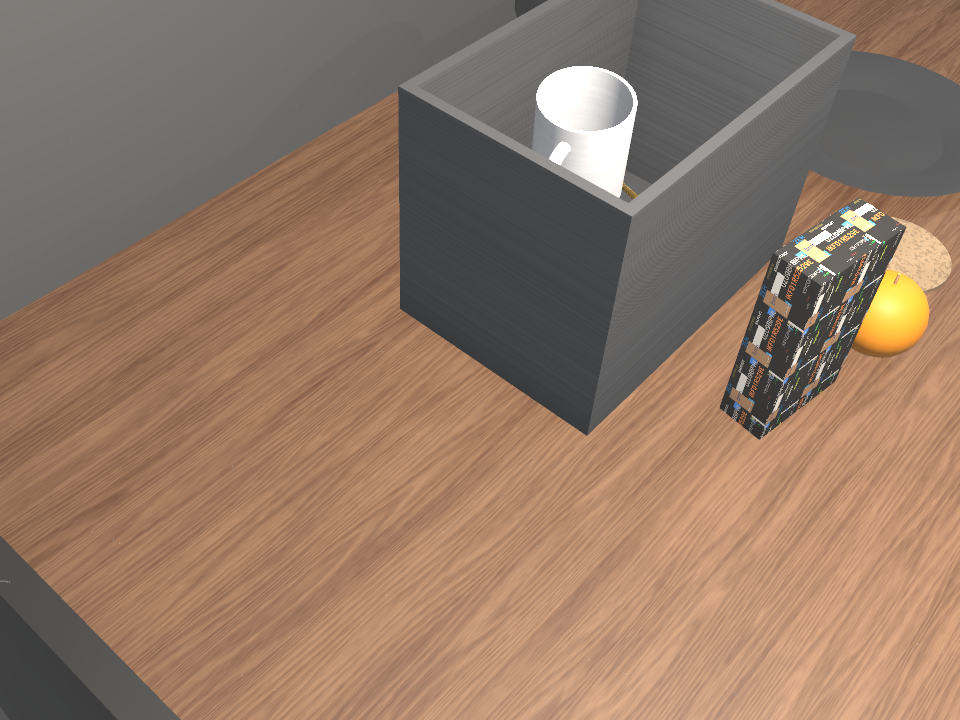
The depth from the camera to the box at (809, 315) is 28 in.
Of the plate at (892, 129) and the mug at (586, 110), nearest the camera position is the mug.
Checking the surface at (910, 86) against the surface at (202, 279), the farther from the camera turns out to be the surface at (910, 86).
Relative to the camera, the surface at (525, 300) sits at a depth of 30 in.
